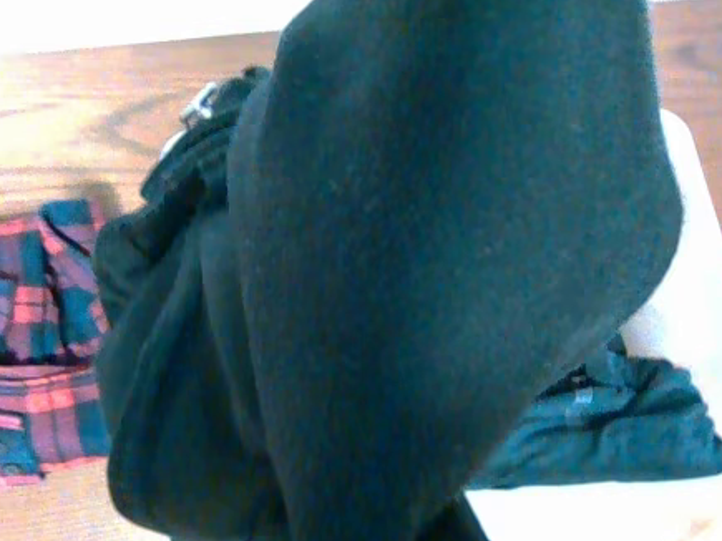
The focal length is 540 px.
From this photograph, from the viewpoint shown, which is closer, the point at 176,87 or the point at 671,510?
the point at 671,510

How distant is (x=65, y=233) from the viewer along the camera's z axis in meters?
0.409

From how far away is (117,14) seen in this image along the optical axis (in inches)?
19.45

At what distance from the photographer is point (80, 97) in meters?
0.507

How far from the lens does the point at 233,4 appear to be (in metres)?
0.514

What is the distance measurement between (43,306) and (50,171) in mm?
149

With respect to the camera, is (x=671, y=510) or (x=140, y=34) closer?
(x=671, y=510)

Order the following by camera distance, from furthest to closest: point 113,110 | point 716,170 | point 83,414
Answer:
1. point 716,170
2. point 113,110
3. point 83,414

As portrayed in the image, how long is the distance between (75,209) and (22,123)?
160mm

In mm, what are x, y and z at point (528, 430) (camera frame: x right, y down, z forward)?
(123, 117, 398)

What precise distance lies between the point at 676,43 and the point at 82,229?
64.1 cm

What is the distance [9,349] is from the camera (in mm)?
383

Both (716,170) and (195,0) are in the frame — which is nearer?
(195,0)

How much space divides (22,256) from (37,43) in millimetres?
244

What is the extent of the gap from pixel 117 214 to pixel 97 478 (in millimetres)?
223

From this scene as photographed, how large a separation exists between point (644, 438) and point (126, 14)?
563 millimetres

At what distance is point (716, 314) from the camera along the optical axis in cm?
38.6

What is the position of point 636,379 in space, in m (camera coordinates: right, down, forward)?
(0.210, 0.083, 0.415)

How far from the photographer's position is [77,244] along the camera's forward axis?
1.360 feet

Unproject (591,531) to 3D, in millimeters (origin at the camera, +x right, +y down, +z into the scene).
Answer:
(191, 217, 450)

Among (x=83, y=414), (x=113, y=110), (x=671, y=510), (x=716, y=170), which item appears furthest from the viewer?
(x=716, y=170)

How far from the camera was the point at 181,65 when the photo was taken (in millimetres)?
528

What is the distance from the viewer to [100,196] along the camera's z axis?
0.482 m
